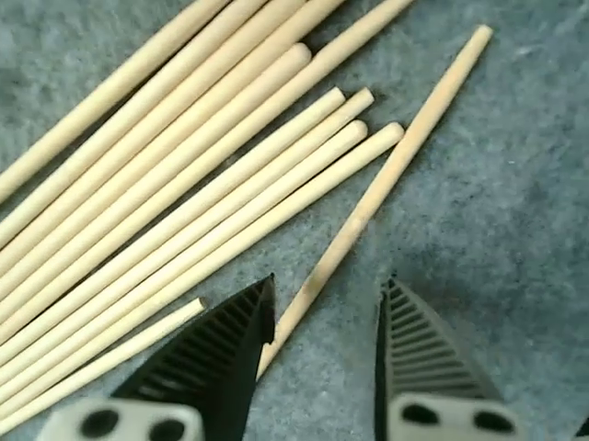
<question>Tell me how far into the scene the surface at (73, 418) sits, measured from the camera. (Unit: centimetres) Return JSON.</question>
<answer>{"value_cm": 7.0}</answer>
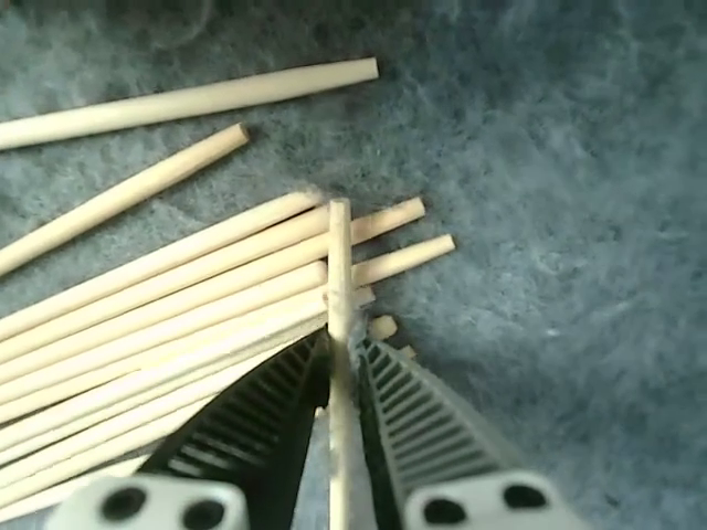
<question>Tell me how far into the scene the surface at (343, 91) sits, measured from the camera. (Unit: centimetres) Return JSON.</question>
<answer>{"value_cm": 10.5}</answer>
